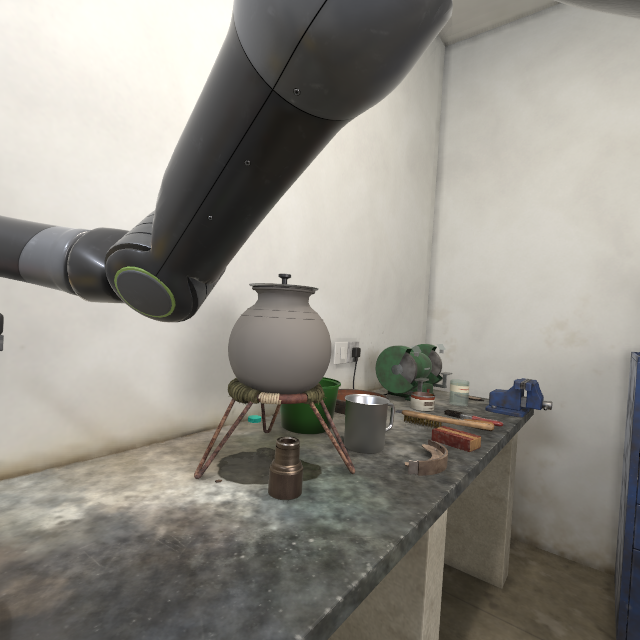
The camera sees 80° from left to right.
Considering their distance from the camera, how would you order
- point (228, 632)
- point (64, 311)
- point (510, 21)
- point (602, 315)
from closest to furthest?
point (228, 632) < point (64, 311) < point (602, 315) < point (510, 21)

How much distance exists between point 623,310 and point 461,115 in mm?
1284

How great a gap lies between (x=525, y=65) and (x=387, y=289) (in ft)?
4.404

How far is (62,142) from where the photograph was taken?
709 millimetres

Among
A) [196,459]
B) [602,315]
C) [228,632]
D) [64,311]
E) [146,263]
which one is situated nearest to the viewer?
[146,263]

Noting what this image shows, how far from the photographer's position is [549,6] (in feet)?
6.045

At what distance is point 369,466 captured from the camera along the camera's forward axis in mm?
829

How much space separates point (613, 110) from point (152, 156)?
1.953 metres

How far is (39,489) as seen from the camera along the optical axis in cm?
64.0

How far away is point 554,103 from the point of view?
182.4cm

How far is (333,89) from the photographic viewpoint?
20.4 cm

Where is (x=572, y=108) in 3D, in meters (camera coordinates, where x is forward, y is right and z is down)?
(1.779, 1.179, -0.988)

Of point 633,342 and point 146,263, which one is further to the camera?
point 633,342

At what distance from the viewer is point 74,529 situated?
1.755 feet

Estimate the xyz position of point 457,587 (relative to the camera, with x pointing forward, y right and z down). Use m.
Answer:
(1.508, 0.544, 1.059)

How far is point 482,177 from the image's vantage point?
201.4 centimetres

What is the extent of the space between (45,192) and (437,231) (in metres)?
1.885

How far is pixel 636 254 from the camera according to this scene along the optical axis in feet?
5.334

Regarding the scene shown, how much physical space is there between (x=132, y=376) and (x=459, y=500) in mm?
1424

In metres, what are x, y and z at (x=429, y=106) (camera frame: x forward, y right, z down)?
(2.032, 0.584, -1.138)

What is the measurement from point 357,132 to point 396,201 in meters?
0.407

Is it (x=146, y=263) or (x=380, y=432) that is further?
(x=380, y=432)
